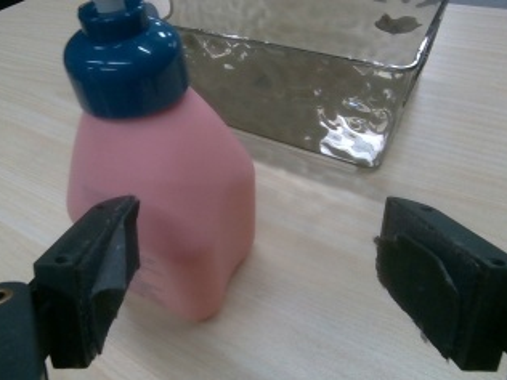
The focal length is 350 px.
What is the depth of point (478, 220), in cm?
21.1
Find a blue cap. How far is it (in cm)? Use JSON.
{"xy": [122, 56], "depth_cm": 10.1}
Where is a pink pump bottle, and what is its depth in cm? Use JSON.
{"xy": [159, 151], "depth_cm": 11.8}
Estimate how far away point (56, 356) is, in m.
0.068
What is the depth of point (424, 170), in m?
0.242
